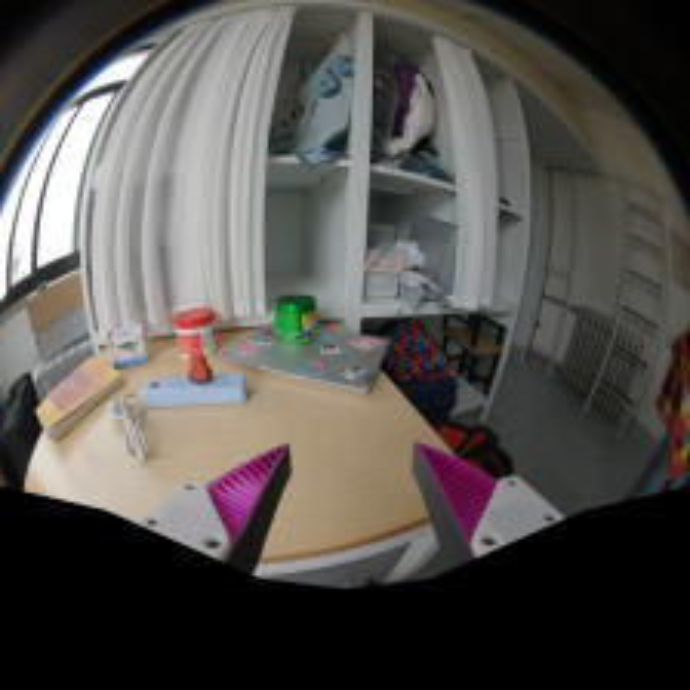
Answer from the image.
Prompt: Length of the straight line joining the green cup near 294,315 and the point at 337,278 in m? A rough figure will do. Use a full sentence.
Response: The straight-line distance between the green cup near 294,315 and the point at 337,278 is 0.35 metres.

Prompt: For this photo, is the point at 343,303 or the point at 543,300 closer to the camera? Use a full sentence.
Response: Of the point at 343,303 and the point at 543,300, the shallower in depth is the point at 343,303.

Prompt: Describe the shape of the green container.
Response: Roughly cylindrical

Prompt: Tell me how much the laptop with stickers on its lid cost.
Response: I can't tell what the laptop cost from a photo.

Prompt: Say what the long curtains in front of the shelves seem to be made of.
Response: They seem to be made of fabric.

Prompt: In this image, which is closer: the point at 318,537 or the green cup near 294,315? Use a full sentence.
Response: Of the point at 318,537 and the green cup near 294,315, the lower depth value goes to the point at 318,537.

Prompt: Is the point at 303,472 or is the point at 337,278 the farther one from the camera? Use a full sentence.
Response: Measured from the camera, the farther of the point at 303,472 and the point at 337,278 is the point at 337,278.

